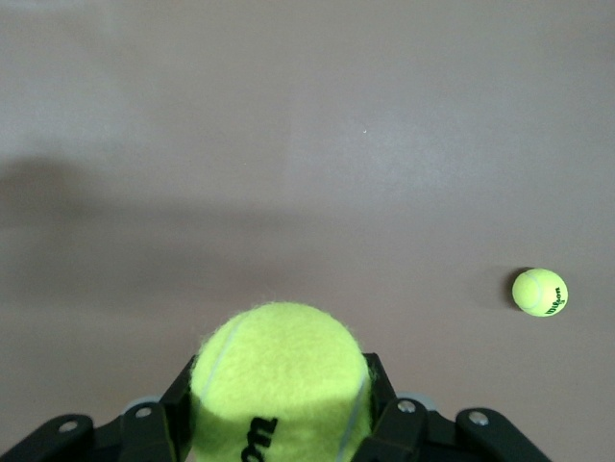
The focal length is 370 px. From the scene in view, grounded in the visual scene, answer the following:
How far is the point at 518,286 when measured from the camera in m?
0.534

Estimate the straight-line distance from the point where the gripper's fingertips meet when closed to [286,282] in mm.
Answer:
421

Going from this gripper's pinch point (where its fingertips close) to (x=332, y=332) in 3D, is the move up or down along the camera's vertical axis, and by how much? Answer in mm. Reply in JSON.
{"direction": "up", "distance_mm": 23}

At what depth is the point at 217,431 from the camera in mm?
118

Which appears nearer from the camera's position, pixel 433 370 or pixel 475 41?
pixel 475 41

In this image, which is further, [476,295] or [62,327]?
[62,327]

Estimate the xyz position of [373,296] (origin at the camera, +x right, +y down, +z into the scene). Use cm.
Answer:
(9.9, 10.0, 57.9)

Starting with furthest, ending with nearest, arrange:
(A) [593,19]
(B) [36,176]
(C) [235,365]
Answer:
(B) [36,176] > (A) [593,19] > (C) [235,365]

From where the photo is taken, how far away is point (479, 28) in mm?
515

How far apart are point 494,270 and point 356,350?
50.0cm

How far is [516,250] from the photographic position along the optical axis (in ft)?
1.825

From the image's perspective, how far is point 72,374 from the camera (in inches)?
24.66

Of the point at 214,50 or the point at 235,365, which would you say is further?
the point at 214,50

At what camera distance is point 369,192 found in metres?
0.557

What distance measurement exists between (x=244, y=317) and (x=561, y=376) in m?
0.638

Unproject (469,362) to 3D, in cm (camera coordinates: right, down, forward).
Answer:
(25.3, 20.5, 58.5)

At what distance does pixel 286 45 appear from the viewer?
1.750 feet

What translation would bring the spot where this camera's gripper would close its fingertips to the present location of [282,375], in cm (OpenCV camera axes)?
(0.2, -1.4, -4.4)

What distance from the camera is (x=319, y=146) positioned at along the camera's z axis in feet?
1.810

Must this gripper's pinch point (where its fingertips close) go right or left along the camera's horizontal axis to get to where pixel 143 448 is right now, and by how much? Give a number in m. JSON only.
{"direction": "left", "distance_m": 0.030}

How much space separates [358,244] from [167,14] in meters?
0.440

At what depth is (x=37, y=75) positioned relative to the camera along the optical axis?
1.834 feet

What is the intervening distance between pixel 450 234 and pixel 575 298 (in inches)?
8.53

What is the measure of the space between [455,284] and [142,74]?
56.9cm

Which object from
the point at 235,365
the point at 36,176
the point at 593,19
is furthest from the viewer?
the point at 36,176

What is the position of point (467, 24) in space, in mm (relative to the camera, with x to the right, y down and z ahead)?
(221, -291, 515)

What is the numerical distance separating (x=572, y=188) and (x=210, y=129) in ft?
1.771
